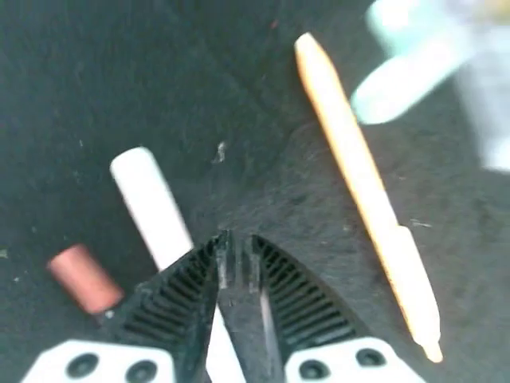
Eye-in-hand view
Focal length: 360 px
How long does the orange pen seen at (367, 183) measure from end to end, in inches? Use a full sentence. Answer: Along its longest axis, the orange pen seen at (367, 183) measures 6 inches.
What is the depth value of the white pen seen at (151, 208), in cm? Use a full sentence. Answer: The range from the camera to the white pen seen at (151, 208) is 15 centimetres.
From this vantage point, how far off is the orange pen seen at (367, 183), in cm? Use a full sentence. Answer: Looking through the camera, the orange pen seen at (367, 183) is about 16 centimetres away.
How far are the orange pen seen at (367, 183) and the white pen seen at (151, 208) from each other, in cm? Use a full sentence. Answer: The 3D distance between the orange pen seen at (367, 183) and the white pen seen at (151, 208) comes to 9 centimetres.
